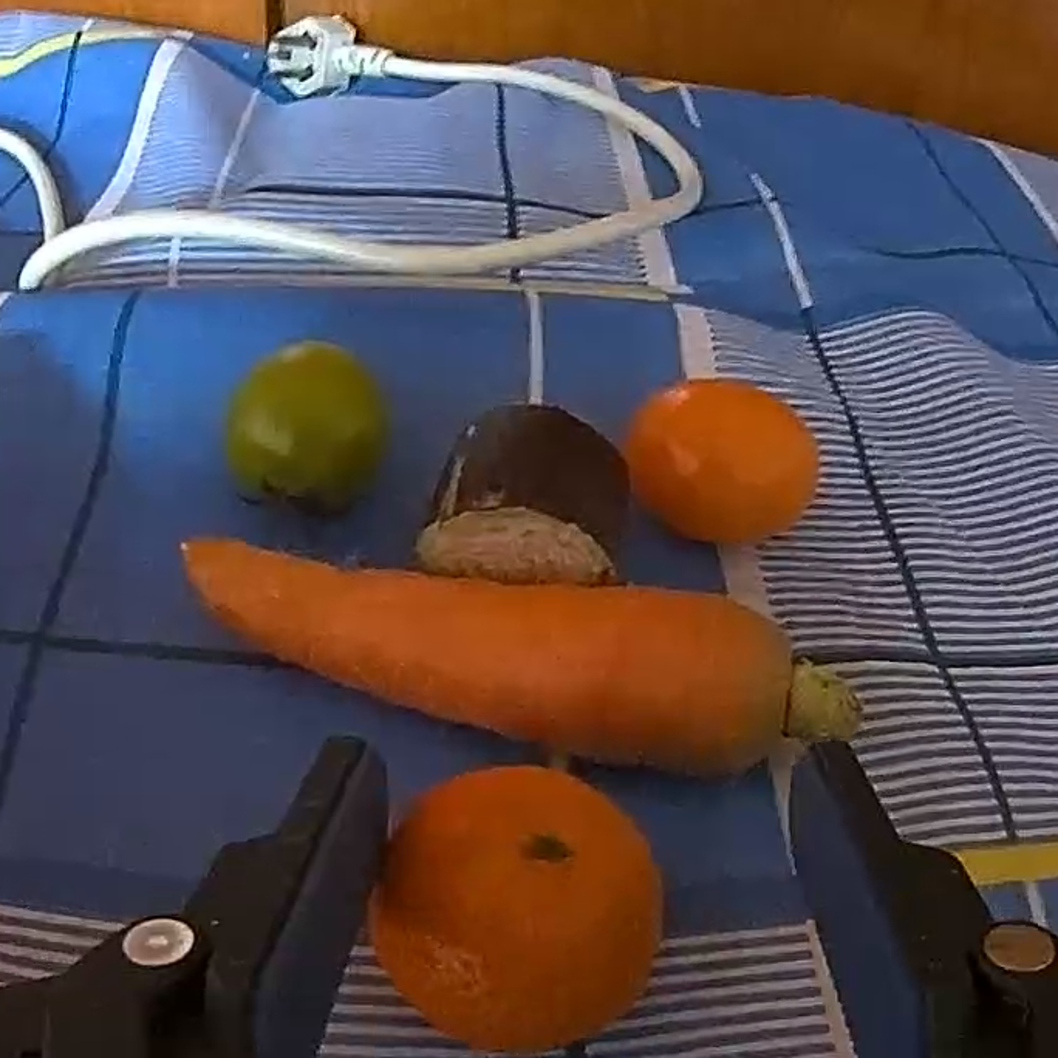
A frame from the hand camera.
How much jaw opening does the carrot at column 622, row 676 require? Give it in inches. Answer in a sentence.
In reality, the carrot at column 622, row 676 is 1.0 in wide.
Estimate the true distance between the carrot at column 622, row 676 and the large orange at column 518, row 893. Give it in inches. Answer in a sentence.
distance from the carrot at column 622, row 676 to the large orange at column 518, row 893 is roughly 1.7 in
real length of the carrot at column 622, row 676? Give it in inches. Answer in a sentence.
The overall length of the carrot at column 622, row 676 works out to 4.1 in.
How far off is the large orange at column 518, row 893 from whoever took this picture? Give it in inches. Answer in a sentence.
In camera coordinates, the large orange at column 518, row 893 has a depth of 4.3 in.
